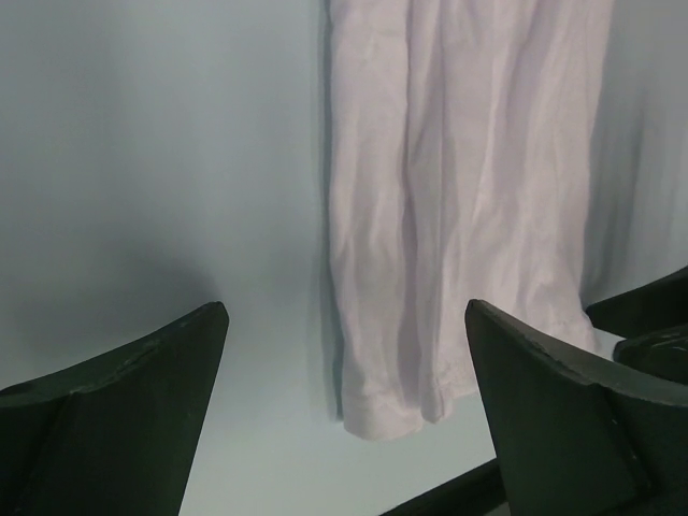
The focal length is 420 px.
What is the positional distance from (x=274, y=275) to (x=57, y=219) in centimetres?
7.2

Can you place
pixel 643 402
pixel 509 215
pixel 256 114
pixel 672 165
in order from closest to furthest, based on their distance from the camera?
1. pixel 643 402
2. pixel 256 114
3. pixel 509 215
4. pixel 672 165

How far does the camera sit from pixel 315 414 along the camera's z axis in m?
0.18

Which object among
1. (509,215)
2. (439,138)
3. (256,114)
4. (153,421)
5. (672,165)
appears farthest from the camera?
(672,165)

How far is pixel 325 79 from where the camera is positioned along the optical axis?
6.38 inches

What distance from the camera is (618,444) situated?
0.07 metres

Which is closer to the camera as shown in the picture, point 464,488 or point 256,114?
point 256,114

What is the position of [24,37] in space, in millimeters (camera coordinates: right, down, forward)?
(-85, -60, 111)

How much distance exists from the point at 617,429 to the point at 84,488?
0.09 meters

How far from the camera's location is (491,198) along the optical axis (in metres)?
0.21

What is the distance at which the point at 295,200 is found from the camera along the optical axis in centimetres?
15.8

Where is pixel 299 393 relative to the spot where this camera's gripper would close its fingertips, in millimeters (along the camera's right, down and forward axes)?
(-17, 39, 30)

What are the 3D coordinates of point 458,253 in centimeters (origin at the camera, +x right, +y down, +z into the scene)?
(5.2, -0.4, 18.8)

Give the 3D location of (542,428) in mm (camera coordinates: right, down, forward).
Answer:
(44, 37, 91)

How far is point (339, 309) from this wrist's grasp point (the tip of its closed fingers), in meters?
0.03

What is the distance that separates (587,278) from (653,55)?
0.16 meters

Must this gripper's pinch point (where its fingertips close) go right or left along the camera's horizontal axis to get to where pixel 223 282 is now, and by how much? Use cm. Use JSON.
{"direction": "left", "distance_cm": 4.1}

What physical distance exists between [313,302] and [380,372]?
0.153 feet

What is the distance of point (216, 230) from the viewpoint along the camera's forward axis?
144mm

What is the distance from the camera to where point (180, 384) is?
0.11 m

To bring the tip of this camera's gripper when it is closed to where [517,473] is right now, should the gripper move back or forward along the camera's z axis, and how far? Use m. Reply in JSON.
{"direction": "back", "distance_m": 0.045}

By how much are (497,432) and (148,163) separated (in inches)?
5.21

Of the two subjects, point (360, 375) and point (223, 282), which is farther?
point (360, 375)

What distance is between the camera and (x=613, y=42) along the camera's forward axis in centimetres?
25.2

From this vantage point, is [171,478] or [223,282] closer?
[171,478]

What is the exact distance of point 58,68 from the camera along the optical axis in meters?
0.11

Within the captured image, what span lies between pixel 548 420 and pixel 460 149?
0.13 metres
